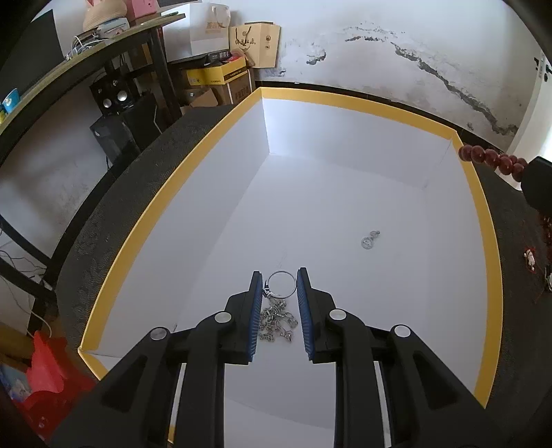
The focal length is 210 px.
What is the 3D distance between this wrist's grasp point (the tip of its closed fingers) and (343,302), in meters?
0.09

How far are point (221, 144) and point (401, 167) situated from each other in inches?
8.57

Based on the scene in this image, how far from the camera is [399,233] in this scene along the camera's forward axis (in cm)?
21.6

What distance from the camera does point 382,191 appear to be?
9.80 inches

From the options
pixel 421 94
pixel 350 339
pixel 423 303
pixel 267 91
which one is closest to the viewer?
pixel 350 339

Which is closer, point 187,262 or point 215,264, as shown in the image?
point 187,262

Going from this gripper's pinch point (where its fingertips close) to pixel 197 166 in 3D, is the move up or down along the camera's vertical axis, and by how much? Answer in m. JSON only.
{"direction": "up", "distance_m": 0.082}

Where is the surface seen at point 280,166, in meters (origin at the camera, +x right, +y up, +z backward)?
(0.005, 0.078, -0.283)

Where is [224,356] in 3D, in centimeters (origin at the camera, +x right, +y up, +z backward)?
(-1.9, -4.7, -6.3)

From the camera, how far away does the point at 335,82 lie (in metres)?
1.21

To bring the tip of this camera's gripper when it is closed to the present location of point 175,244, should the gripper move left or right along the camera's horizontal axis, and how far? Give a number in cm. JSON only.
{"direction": "left", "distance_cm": 8.2}

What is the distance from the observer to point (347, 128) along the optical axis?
22.1 cm

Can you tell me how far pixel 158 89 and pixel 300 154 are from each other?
876mm

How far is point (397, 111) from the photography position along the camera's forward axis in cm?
17.7

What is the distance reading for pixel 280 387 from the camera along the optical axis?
0.14m

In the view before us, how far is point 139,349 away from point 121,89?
100.8 centimetres

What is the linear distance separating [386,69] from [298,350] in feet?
5.08

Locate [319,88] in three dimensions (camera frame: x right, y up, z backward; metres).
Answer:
(0.307, 0.980, -1.279)

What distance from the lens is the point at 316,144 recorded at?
0.854ft

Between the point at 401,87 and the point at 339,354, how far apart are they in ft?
5.21

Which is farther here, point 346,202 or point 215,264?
point 346,202

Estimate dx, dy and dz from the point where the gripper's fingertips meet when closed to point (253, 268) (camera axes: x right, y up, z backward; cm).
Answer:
(-2.4, -1.0, -7.7)

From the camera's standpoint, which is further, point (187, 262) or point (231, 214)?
point (231, 214)

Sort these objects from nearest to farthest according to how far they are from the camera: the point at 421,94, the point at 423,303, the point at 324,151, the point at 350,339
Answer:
1. the point at 350,339
2. the point at 423,303
3. the point at 324,151
4. the point at 421,94

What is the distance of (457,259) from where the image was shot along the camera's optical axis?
0.454 feet

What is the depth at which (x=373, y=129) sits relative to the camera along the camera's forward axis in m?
0.21

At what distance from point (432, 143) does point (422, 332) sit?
206 mm
